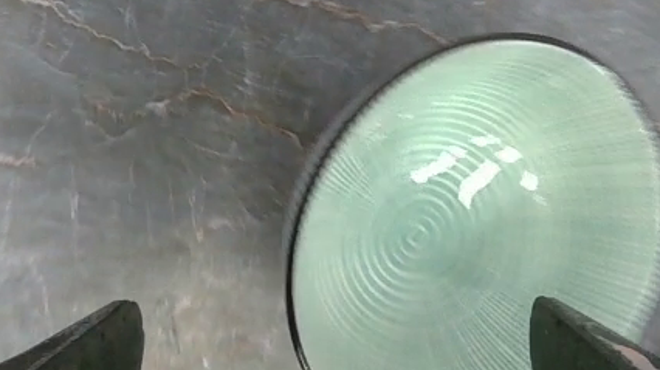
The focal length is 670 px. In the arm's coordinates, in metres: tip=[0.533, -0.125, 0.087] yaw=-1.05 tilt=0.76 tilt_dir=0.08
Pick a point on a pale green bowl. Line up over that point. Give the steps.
Pale green bowl: pixel (484, 195)
Going straight down, the gripper lands at: (314, 300)
Error right in the image ≈ 0.062 m
Error up in the image ≈ 0.018 m
Image right, in the arm's axes = (cos(yaw), sin(yaw)) = (cos(-1.05), sin(-1.05)) = (0.498, -0.867)
Image up, in the arm's axes = (-sin(yaw), cos(yaw)) = (0.867, 0.498)
Move = error right × image right + error up × image up = 0.062 × (0.498, -0.867) + 0.018 × (0.867, 0.498) = (0.046, -0.045) m
New position = tip + move = (0.533, -0.125) + (0.046, -0.045) = (0.579, -0.170) m
Distance to move = √(0.046² + (-0.045)²) = 0.064 m
Lined up before moving (within 0.02 m)? 0.064 ≥ 0.02, so no
